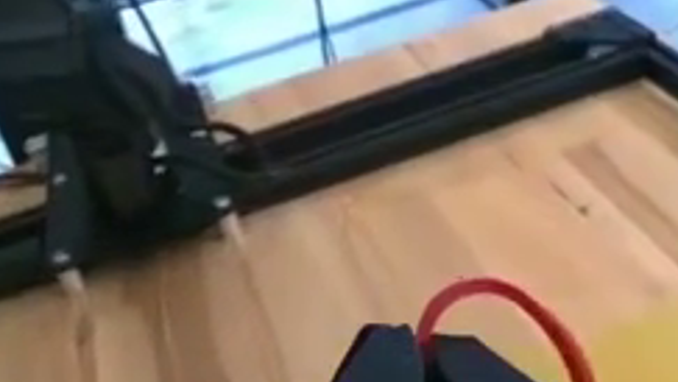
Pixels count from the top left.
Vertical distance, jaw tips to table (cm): 24.9
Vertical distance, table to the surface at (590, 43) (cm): 1.6
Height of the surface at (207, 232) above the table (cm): 0.0
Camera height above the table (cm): 32.7
